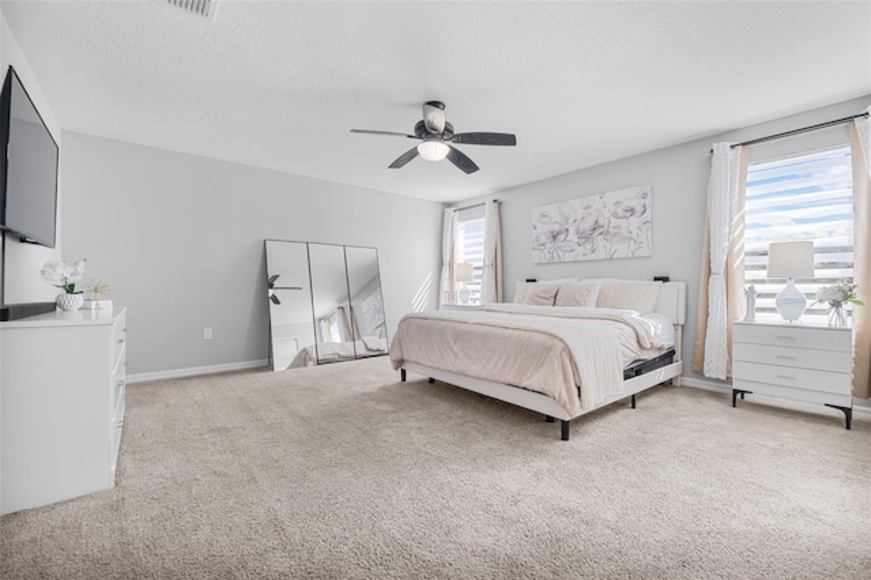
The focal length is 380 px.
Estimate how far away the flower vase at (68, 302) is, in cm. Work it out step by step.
Edge pixels: (55, 302), (84, 301)
Actual size ≈ 16.0 cm
Apparent size = √((84 - 55)² + (302 - 301)²) = 29 px
Distance = focal length · actual size / apparent size = 380 · 16.0 / 29 = 209.7 cm
